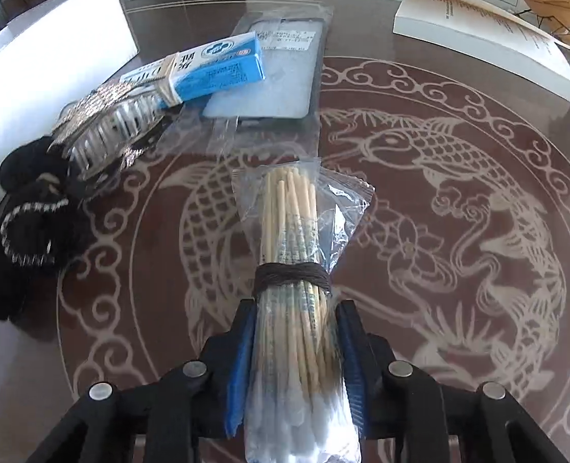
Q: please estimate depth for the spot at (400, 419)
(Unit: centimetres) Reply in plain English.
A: The spot at (400, 419) sits about 6.0 cm away.
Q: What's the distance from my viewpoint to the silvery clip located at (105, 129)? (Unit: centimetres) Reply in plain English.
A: Close to 15.9 cm.
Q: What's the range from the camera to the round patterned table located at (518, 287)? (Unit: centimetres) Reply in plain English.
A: 12.6 cm or so.
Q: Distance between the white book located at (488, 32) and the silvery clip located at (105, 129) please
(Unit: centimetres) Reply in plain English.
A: approx 34.1 cm
